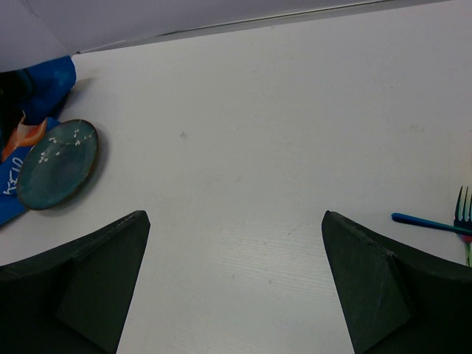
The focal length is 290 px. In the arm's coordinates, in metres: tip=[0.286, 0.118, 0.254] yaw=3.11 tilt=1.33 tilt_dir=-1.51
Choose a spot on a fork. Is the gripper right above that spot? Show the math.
Fork: at (462, 214)
Where the gripper would land: (309, 277)
Offset right in the image ≈ 0.180 m
Offset up in the image ≈ 0.060 m
Image right, in the arm's axes = (cos(yaw), sin(yaw)) = (cos(3.11), sin(3.11)) = (-1.000, 0.032)
Image up, in the arm's axes = (-sin(yaw), cos(yaw)) = (-0.032, -1.000)
Move = offset right * image right + offset up * image up = 0.180 * (-1.000, 0.032) + 0.060 * (-0.032, -1.000) = (-0.182, -0.054) m
Target = tip + move = (0.286, 0.118) + (-0.182, -0.054) = (0.104, 0.064) m
Distance to move = sqrt((-0.182)^2 + (-0.054)^2) = 0.190 m
Lined up (within 0.02 m)? 0.190 >= 0.02, so no
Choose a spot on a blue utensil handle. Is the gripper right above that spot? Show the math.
Blue utensil handle: at (400, 217)
Where the gripper would land: (309, 277)
Offset right in the image ≈ 0.117 m
Offset up in the image ≈ 0.064 m
Image right, in the arm's axes = (cos(yaw), sin(yaw)) = (cos(3.11), sin(3.11)) = (-1.000, 0.032)
Image up, in the arm's axes = (-sin(yaw), cos(yaw)) = (-0.032, -1.000)
Move = offset right * image right + offset up * image up = 0.117 * (-1.000, 0.032) + 0.064 * (-0.032, -1.000) = (-0.119, -0.060) m
Target = tip + move = (0.286, 0.118) + (-0.119, -0.060) = (0.167, 0.058) m
Distance to move = sqrt((-0.119)^2 + (-0.060)^2) = 0.133 m
Lined up (within 0.02 m)? 0.133 >= 0.02, so no
